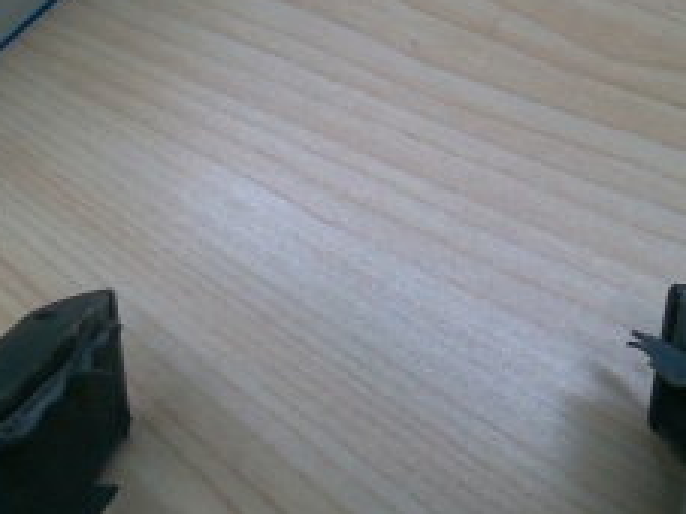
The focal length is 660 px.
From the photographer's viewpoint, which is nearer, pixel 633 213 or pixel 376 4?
pixel 633 213

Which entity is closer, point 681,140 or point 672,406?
point 672,406

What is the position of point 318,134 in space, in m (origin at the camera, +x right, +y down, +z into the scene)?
(-0.005, -0.024, 0.129)

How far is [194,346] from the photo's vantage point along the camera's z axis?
106 millimetres

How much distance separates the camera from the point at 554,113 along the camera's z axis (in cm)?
13.3

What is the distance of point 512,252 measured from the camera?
0.382ft

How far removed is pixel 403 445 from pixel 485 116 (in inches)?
2.69

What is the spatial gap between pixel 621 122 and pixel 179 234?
89 millimetres

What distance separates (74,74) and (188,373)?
0.238ft

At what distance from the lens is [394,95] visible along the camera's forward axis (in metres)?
0.135

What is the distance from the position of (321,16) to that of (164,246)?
6.5 cm

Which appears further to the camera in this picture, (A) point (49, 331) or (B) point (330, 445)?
(B) point (330, 445)

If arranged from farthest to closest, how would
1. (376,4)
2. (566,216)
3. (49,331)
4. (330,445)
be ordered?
(376,4), (566,216), (330,445), (49,331)

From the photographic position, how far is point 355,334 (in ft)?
0.355

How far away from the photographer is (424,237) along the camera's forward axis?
11.8 cm

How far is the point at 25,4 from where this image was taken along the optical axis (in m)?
0.140

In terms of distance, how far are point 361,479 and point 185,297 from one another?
0.042 m

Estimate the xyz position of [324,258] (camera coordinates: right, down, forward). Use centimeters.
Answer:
(-0.3, 0.0, 11.5)

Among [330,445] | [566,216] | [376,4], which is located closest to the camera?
[330,445]

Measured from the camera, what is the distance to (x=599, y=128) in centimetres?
13.1

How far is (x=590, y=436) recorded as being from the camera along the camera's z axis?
100mm

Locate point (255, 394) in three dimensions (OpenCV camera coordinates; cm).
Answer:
(-1.4, 2.2, 10.2)
